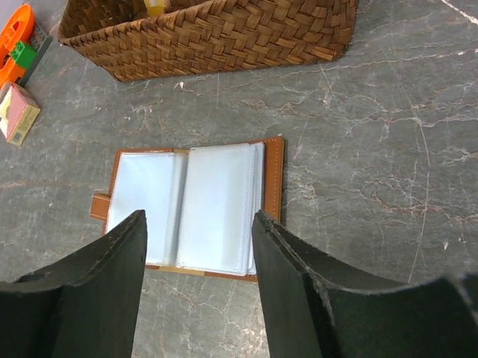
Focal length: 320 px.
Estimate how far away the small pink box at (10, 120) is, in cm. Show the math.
True span ≈ 7.4 cm
Endpoints: (2, 136), (27, 92)
Span in the image = sqrt((27 - 2)^2 + (136 - 92)^2) = 51 px
Depth = focal length * true span / span in the image = 320 * 7.4 / 51 = 46.4 cm
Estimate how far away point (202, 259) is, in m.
0.239
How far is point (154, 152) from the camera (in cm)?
28.7
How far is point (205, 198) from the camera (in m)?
0.251
